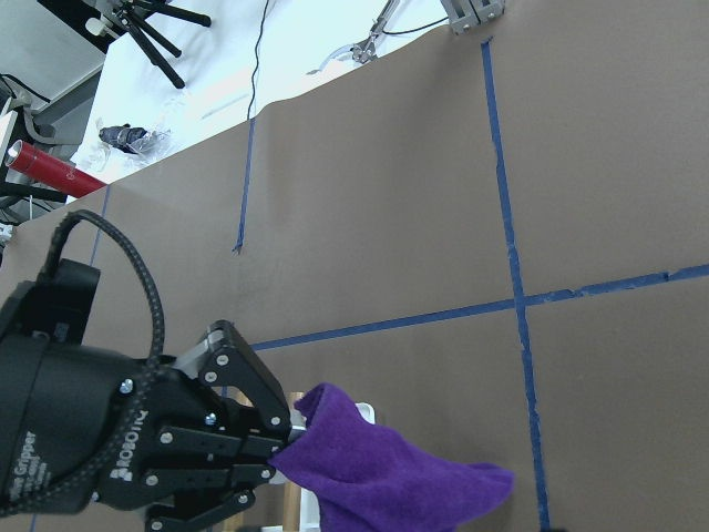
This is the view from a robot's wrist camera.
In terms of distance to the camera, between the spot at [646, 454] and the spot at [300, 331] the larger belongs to the spot at [300, 331].
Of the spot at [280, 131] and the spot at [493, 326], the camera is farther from the spot at [280, 131].
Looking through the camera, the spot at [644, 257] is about 46.5 centimeters away.
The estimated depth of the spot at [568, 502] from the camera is 43.2 centimeters.
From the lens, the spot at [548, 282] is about 50.6 centimeters away.
